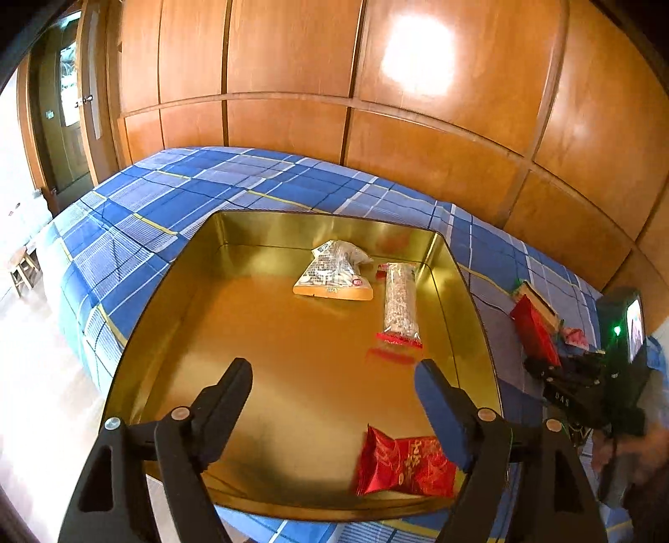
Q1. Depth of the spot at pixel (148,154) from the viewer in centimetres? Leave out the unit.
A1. 78.1

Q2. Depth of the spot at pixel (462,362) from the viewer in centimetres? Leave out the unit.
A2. 20.7

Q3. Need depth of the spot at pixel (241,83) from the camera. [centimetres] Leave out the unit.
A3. 47.5

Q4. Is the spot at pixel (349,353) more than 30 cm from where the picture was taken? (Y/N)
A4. N

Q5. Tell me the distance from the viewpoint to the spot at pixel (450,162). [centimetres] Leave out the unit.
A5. 43.6

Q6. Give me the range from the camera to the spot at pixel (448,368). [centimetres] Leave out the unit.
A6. 21.7

